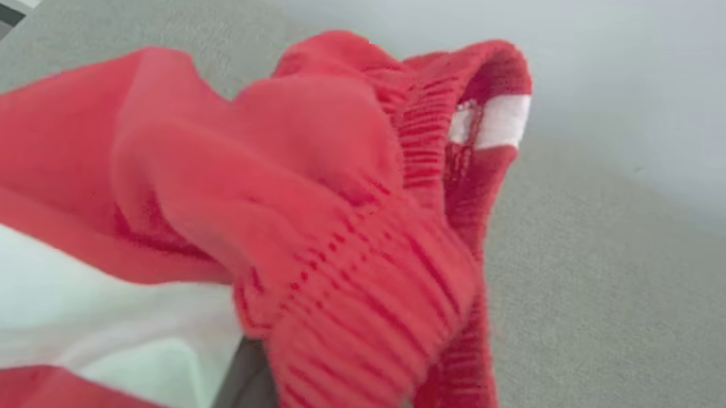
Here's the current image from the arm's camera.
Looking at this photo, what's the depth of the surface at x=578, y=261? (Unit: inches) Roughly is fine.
roughly 15 inches

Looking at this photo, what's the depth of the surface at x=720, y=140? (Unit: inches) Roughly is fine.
roughly 23 inches

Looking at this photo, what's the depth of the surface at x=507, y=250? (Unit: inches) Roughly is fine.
roughly 15 inches

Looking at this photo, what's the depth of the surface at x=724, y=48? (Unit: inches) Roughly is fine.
roughly 20 inches

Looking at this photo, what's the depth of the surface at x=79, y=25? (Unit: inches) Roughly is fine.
roughly 15 inches

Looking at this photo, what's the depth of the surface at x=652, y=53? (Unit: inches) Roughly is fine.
roughly 21 inches

